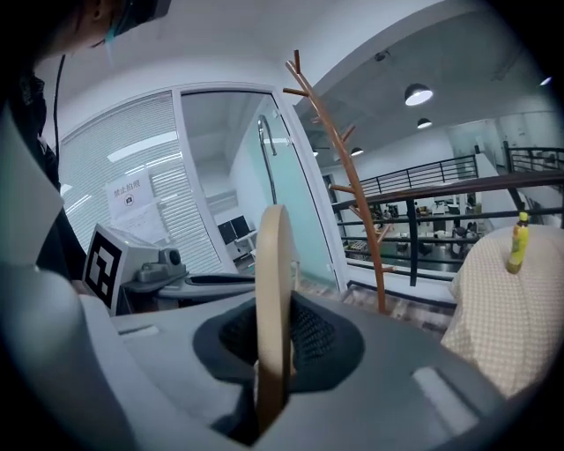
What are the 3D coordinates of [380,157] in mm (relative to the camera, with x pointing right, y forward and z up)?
(4521, 4994, 3112)

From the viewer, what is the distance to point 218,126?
2.65 meters

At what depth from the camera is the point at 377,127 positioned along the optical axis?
4.38m

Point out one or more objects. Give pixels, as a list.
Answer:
- glass door (264, 194)
- yellow bottle (522, 239)

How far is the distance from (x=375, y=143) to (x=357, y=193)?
6.98 metres

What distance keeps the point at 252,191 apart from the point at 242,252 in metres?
2.23

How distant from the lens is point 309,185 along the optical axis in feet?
4.18

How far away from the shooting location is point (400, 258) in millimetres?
1005

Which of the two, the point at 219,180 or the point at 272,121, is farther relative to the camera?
the point at 219,180

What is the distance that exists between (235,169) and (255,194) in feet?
3.73

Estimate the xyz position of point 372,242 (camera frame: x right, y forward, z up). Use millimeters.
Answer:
(335, 442, -69)

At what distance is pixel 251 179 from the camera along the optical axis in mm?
2421

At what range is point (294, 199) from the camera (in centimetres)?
153.8

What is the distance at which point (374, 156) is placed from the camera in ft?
17.04

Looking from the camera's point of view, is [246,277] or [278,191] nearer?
[246,277]

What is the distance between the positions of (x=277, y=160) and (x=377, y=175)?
6.33m

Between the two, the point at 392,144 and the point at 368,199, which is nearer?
the point at 368,199

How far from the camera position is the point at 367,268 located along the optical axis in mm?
1398
